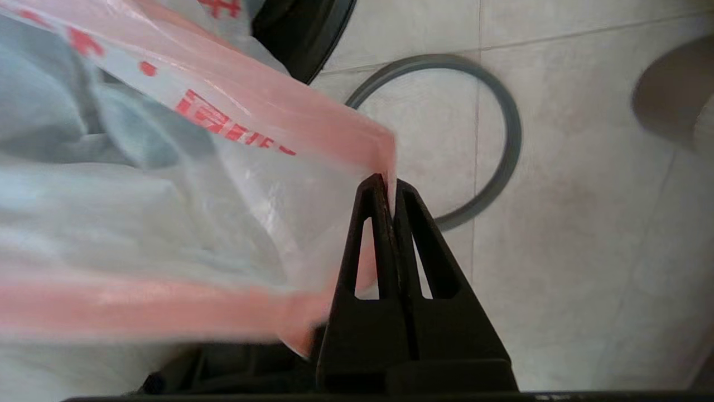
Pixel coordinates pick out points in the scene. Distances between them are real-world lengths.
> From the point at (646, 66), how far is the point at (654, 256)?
Approx. 14.5 inches.
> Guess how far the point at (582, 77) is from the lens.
Approx. 17.9 inches.
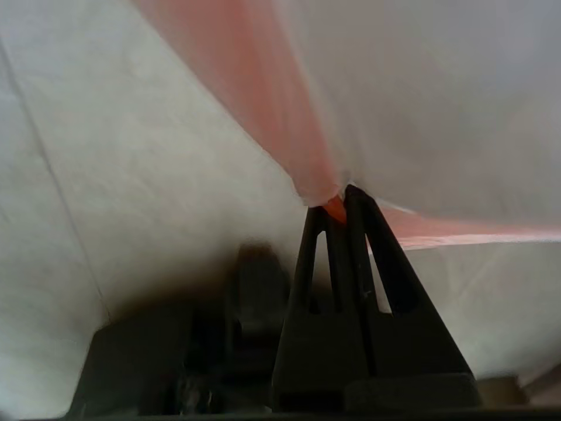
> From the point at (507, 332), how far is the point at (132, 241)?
Approx. 33.9 inches.
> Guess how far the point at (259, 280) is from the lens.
Approx. 18.1 inches.
